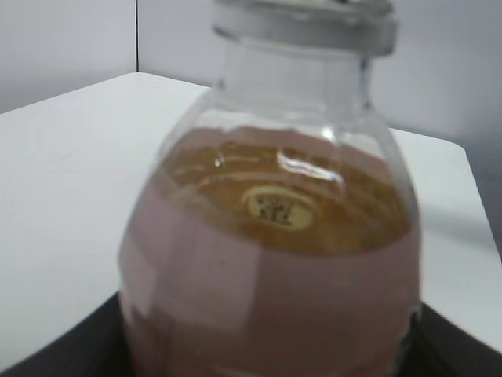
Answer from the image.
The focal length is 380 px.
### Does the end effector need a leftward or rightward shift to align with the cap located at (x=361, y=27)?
right

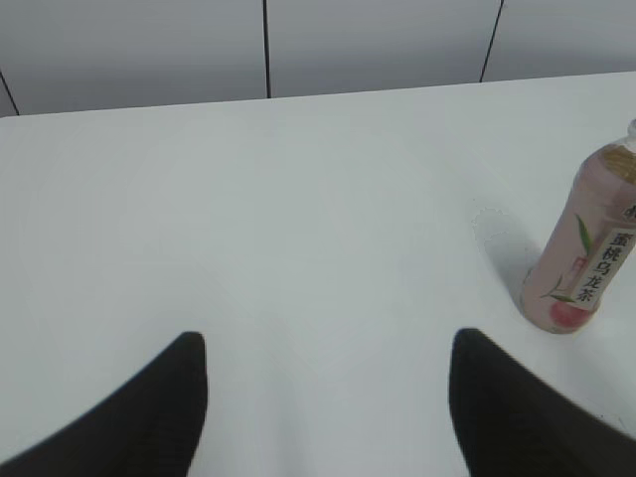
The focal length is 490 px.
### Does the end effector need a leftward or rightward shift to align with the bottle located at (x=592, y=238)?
right

